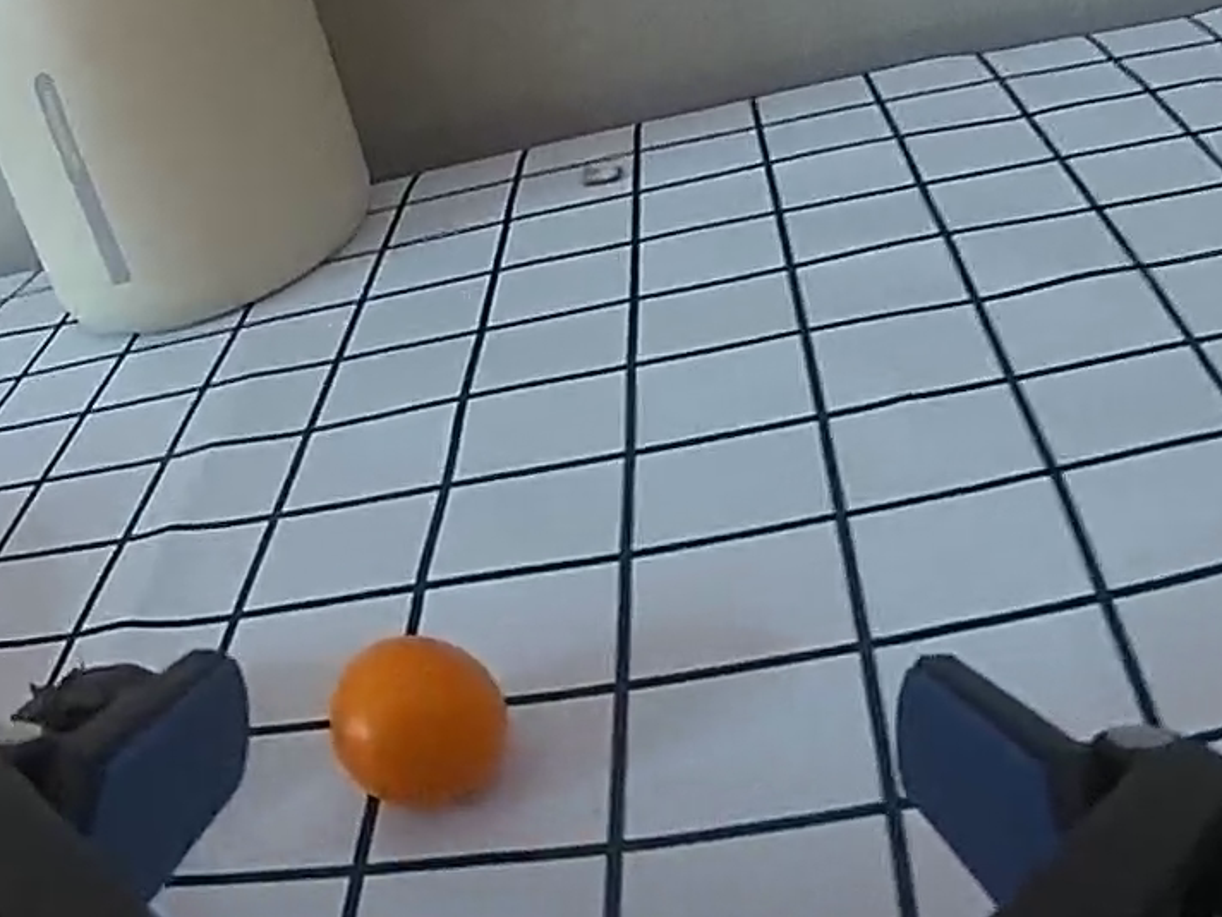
Q1. Sweeping your eyes across this photo in one direction, from which side, right or left, should you start so that the cream thermos jug is seen before the orange fruit near (417, 718)?
A1. left

Q2. Looking through the back of a transparency of this image, is the orange fruit near (417, 718) on the right or left of the cream thermos jug?
A2. left

Q3. If each object's y is its pixel distance from the top edge of the image, which is farther from zero, the orange fruit near (417, 718) or the cream thermos jug?
A3. the orange fruit

Q4. If a robot cleared objects in order of distance from the camera, farthest first, would the orange fruit near (417, 718) be cleared before the cream thermos jug?
A4. no

